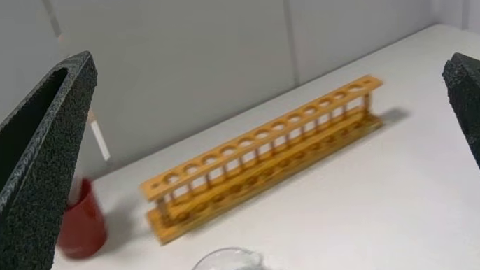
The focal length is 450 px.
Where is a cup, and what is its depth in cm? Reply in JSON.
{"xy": [82, 226], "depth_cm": 60.4}
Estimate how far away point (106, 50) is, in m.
0.721
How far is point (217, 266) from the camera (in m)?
0.554
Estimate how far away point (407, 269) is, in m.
0.507
